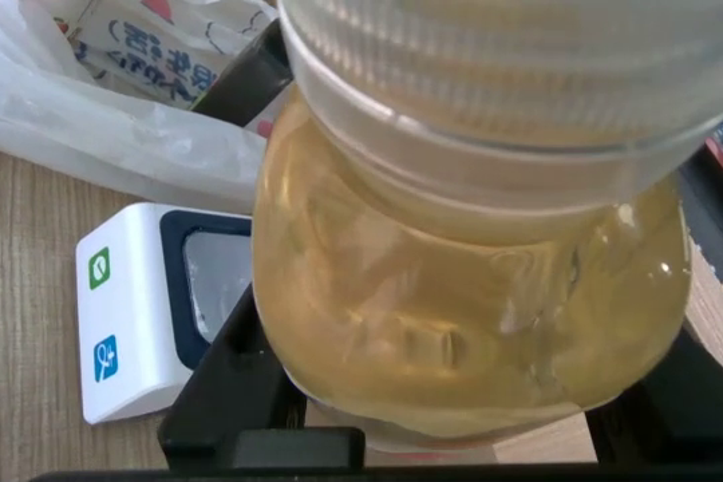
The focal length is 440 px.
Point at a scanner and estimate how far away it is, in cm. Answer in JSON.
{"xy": [153, 322], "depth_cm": 19.4}
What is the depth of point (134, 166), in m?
0.240
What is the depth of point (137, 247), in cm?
20.9
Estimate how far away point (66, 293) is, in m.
0.220
